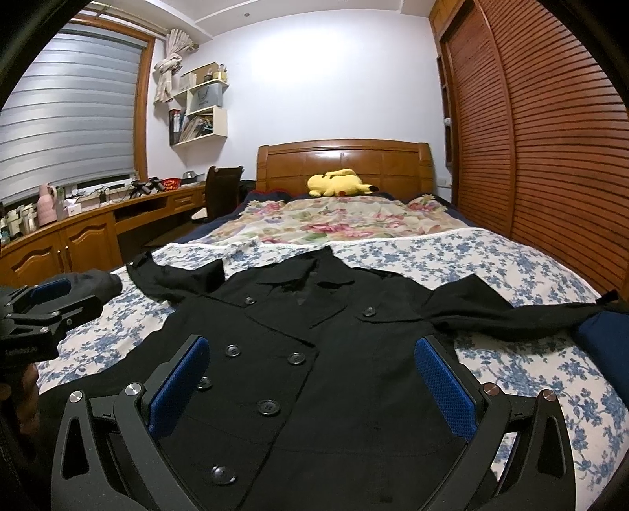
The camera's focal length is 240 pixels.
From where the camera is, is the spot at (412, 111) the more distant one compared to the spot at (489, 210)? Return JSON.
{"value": true}
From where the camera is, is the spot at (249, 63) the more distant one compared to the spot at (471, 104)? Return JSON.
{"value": true}
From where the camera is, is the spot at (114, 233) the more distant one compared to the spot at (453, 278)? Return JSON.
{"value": true}
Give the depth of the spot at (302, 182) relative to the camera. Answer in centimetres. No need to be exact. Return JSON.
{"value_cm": 179}
